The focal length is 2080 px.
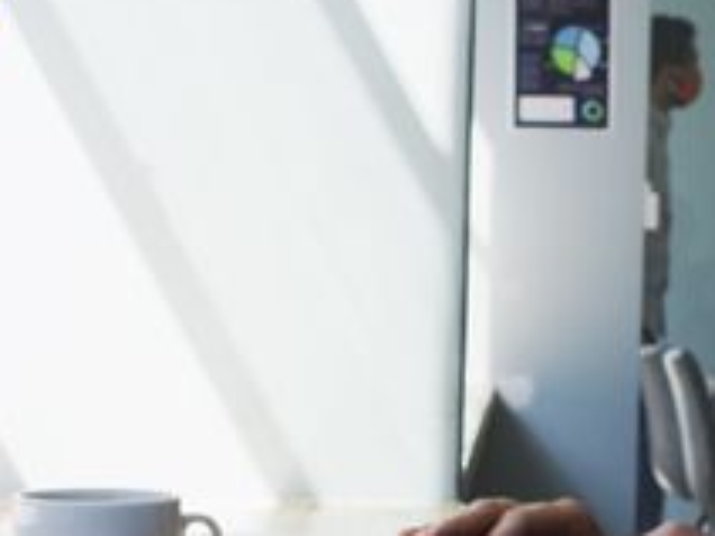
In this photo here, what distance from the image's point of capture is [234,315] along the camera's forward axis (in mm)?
2172

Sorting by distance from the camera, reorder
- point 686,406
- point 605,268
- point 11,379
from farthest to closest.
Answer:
point 686,406
point 605,268
point 11,379

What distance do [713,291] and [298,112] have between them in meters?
2.95

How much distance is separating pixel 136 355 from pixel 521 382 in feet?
4.93

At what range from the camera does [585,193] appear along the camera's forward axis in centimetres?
349

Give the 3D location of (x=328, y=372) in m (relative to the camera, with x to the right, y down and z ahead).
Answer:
(-0.03, 0.11, 2.20)

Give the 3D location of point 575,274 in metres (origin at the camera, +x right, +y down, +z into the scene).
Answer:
(0.37, 0.01, 3.52)

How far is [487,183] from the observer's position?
3482 mm

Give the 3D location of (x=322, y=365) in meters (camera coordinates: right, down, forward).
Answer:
(-0.04, 0.10, 2.19)

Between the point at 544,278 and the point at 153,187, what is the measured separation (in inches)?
57.3

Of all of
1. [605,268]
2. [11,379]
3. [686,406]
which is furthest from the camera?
[686,406]

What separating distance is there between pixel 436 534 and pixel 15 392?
0.66 metres

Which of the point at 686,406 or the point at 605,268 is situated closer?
the point at 605,268

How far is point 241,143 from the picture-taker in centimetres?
218

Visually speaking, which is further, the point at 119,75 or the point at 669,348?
the point at 669,348

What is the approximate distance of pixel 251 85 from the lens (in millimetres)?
2183

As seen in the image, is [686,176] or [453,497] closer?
[453,497]

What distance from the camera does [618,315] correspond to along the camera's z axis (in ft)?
11.6

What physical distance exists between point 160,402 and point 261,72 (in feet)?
1.16

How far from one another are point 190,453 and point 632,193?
1497mm

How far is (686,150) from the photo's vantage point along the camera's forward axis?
4.91m

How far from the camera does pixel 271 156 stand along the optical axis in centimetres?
219

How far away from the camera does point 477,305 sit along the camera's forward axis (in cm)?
359
